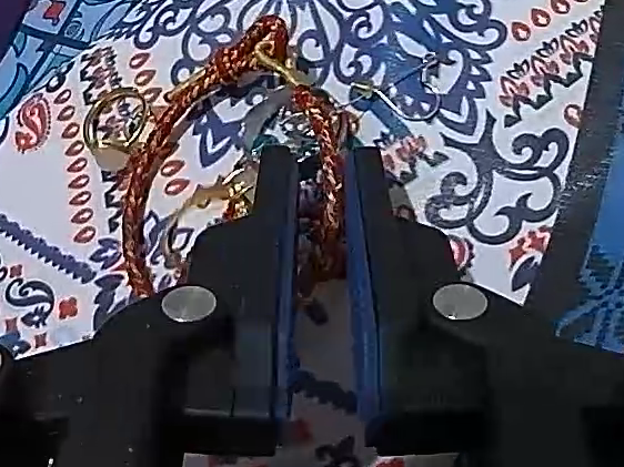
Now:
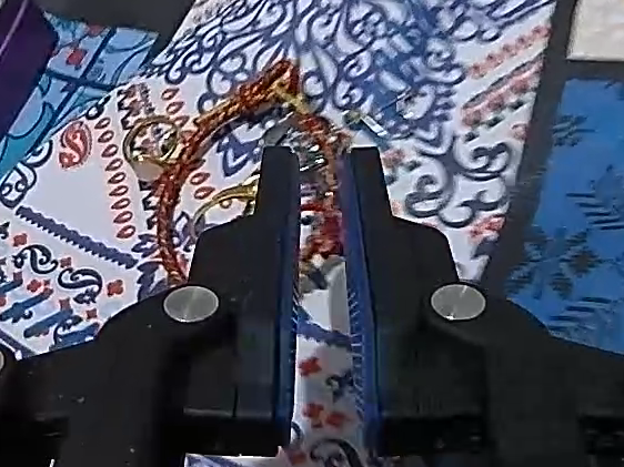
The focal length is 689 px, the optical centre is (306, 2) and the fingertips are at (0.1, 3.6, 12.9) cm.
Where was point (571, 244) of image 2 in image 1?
out of view
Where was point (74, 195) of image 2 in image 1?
[30, 186]
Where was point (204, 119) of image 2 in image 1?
[177, 93]
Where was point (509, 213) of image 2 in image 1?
[559, 226]
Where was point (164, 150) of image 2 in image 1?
[131, 131]
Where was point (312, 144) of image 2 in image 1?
[308, 127]
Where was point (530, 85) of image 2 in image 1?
[586, 53]
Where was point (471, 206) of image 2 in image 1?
[511, 215]
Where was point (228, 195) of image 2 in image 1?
[205, 194]
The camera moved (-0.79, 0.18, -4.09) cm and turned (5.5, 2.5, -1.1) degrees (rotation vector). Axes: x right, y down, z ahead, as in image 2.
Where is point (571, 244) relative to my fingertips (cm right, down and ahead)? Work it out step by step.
Same point in image 1: out of view, so can't triangulate
Estimated depth ≈ 13.3 cm
Right of the camera ≈ 5.7 cm
Down from the camera ≈ 5.2 cm
Offset = (right, down, depth) − fingertips = (5.7, 5.2, 13.3) − (0.1, 3.6, 12.9) = (5.6, 1.6, 0.4) cm
Between the fingers? no
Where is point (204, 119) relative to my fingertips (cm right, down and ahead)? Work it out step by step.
Same point in image 1: (177, 93)
Lens distortion: small
Corrected for the turn = (177, 93) rotated by (-5.5, -2.5, 1.1) degrees = (141, 160)
Parallax in x = 141 − 204 = -63 px
Pixels from centre = 141 − 306 = -165 px
Depth = (focal length × move right − pixels from centre × move ahead) / parallax = (689 × (-0.79) − (-165) × (-4.09)) / (-63) = (-544.31 − 674.85) / (-63) = -1219.16 / (-63) = 19.4 cm
Right of the camera = (x − centre x) × depth / focal length = (204 − 306) × 19.4 / 689 = -2.9 cm
Down from the camera = (y − centre y) × depth / focal length = (119 − 2) × 19.4 / 689 = 3.3 cm
Offset = (right, down, depth) − fingertips = (-2.9, 3.3, 19.4) − (0.1, 3.6, 12.9) = (-3.0, -0.3, 6.5) cm
Between the fingers? no
